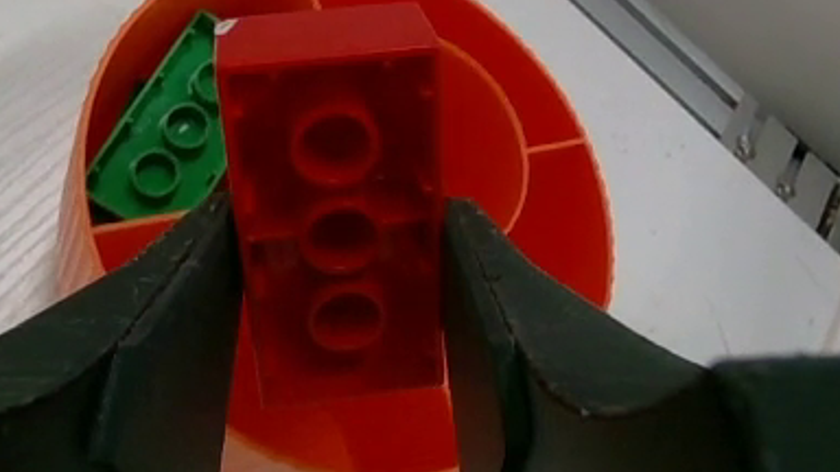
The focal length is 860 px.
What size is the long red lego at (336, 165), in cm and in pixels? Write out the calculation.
Actual size ≈ 6.2 cm
Opposite edges: (322, 12), (358, 392)
Size in pixels = sqrt((358 - 322)^2 + (392 - 12)^2) = 382 px
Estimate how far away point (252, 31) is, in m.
0.12
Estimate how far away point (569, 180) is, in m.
0.26
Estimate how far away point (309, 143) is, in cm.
12.0
